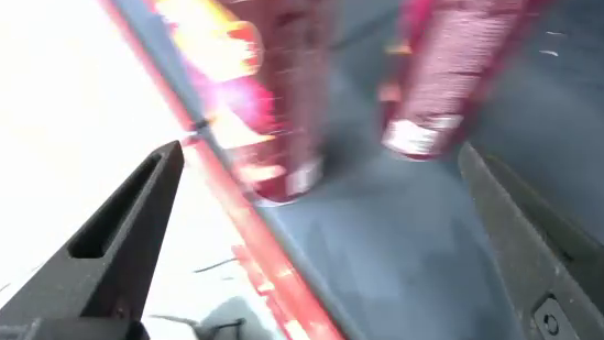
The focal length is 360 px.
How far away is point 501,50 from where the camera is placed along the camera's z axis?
0.619 feet

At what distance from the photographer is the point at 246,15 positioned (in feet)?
0.41

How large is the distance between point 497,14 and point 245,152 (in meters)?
0.15

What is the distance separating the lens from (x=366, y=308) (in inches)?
9.88

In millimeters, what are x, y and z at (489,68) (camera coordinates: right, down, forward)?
(103, -56, 201)

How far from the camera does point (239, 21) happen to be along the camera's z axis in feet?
0.41

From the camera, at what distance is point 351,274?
10.30 inches

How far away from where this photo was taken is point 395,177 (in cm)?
29.6

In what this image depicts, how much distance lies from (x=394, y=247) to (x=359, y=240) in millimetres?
26

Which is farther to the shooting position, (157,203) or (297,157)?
(297,157)

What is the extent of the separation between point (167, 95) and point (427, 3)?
254 millimetres

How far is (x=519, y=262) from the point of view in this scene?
0.301ft

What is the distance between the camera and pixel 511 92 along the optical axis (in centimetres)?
33.2

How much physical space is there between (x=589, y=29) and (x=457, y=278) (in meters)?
0.23

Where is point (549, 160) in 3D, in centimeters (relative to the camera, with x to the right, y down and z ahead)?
(20.1, -0.8, 29.8)

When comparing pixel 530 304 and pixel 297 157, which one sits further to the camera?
pixel 297 157

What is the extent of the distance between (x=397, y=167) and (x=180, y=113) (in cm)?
20.4

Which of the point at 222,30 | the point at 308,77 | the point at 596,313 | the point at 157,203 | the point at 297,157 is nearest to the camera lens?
the point at 596,313

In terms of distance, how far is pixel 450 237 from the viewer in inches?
10.72

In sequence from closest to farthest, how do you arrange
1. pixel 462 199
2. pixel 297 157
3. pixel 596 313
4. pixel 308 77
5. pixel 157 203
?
pixel 596 313, pixel 157 203, pixel 308 77, pixel 297 157, pixel 462 199

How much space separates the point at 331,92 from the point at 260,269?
173 millimetres

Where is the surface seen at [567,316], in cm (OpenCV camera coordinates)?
(5.4, 3.0, 7.5)
